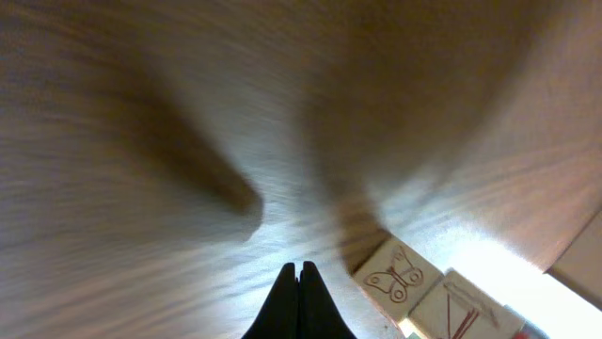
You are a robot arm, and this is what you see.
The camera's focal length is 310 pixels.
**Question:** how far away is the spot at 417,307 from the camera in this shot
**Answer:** Close to 5.1 in.

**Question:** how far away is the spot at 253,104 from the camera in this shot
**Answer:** Close to 3.0 in.

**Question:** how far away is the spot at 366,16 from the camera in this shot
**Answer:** Close to 3.2 in.

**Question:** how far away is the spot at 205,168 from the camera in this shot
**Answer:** Close to 3.1 in.

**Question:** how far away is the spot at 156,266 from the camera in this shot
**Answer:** Close to 3.3 in.

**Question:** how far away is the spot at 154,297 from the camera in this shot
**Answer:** Close to 3.6 in.

